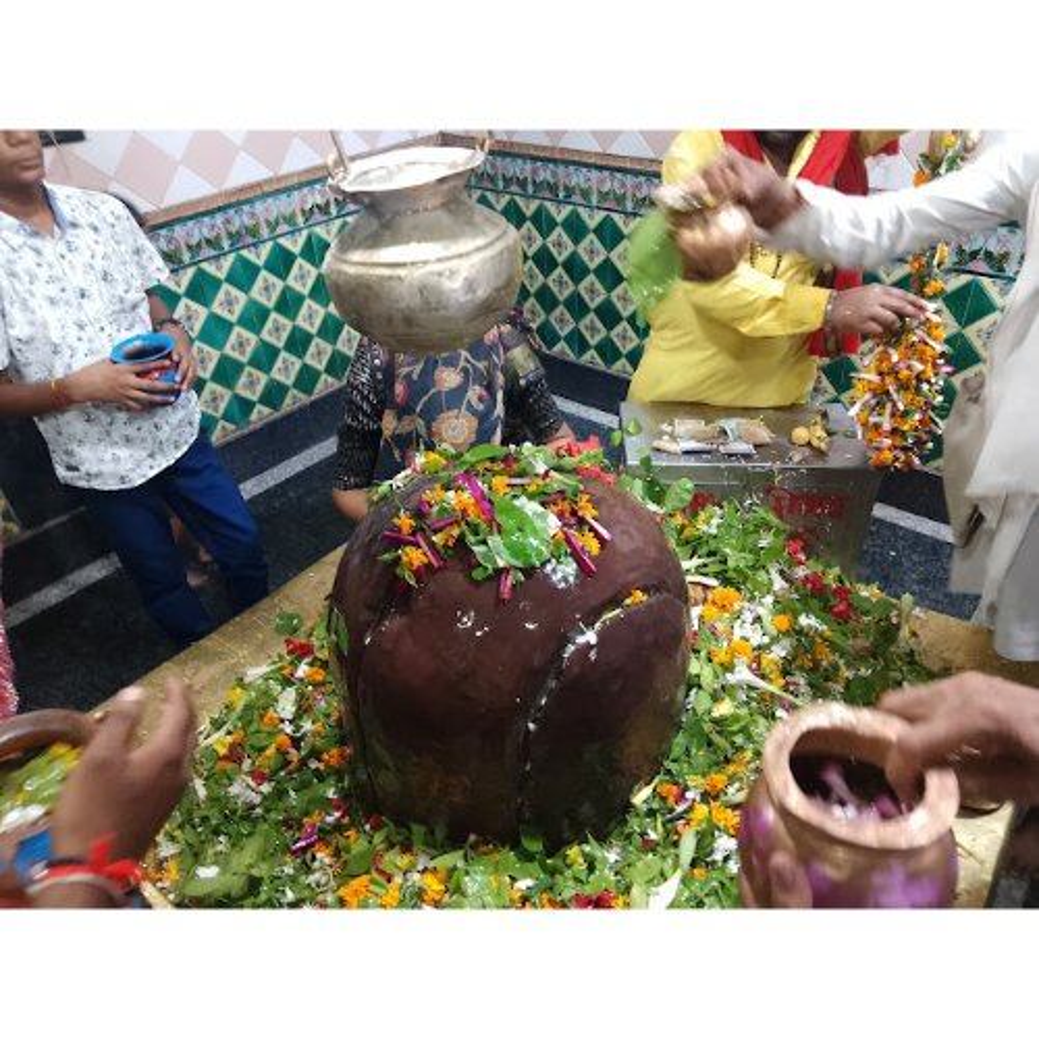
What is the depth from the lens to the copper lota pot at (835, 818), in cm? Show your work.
Opposite edges: (743, 808), (958, 807)
True size parallel to the image plane ≈ 24.6 cm
Apparent size = √((958 - 743)² + (808 - 807)²) = 215 px
Focal length ≈ 830 px
Depth = focal length · true size / apparent size = 830 · 24.6 / 215 = 95.0 cm
